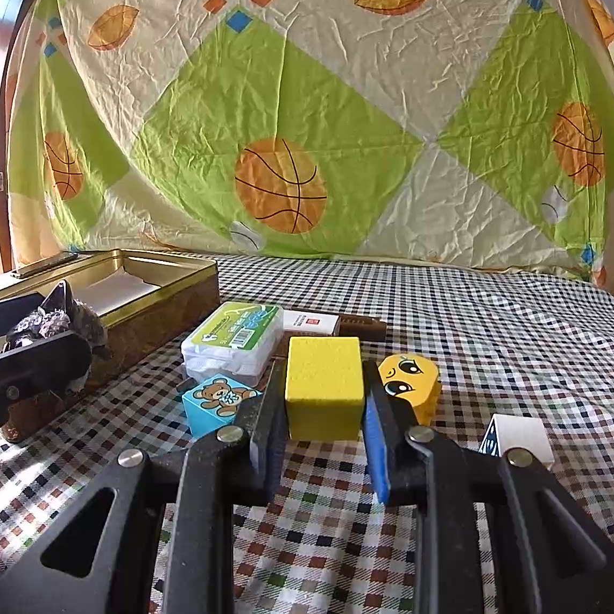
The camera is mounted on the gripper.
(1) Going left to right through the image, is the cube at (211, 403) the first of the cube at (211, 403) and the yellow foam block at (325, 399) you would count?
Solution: yes
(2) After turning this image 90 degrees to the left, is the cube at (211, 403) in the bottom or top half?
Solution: bottom
